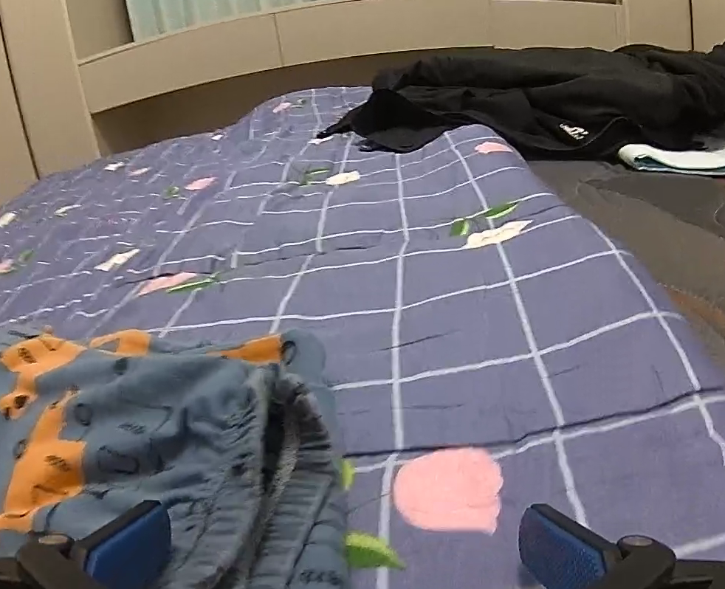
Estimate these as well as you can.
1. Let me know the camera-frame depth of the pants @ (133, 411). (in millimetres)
About 189 millimetres.
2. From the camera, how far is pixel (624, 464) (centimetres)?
About 18.0 centimetres.
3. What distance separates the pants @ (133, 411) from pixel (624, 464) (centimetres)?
About 18.5 centimetres.
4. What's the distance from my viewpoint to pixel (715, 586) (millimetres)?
About 63 millimetres.
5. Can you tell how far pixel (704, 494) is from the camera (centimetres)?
About 15.8 centimetres.
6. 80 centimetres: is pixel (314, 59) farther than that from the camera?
Yes.
